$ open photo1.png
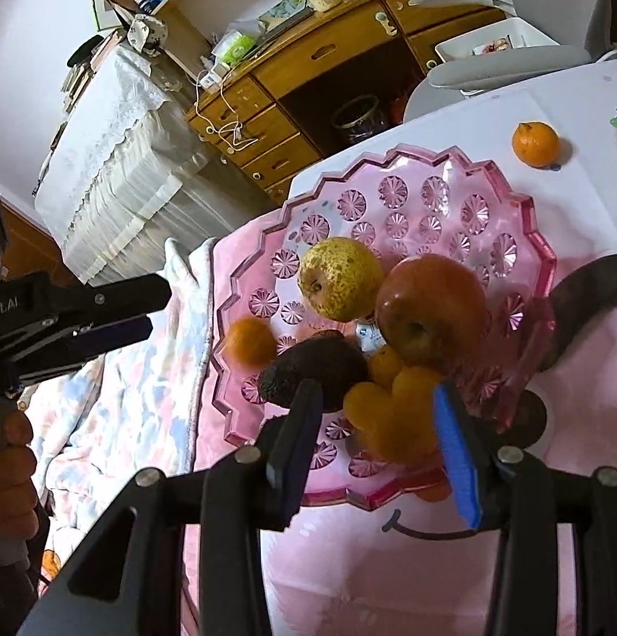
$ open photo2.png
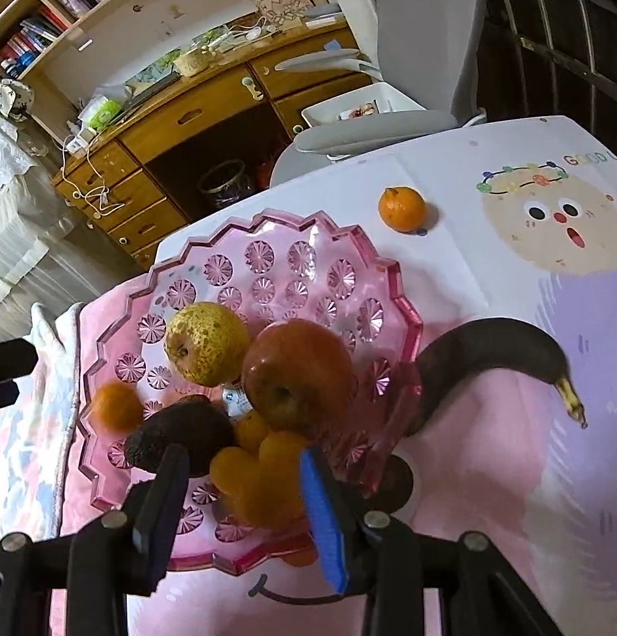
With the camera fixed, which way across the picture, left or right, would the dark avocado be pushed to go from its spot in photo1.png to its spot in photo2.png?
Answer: Left.
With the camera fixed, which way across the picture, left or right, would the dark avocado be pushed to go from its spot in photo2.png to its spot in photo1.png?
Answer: Right.
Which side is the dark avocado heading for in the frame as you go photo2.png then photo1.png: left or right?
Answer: Right.
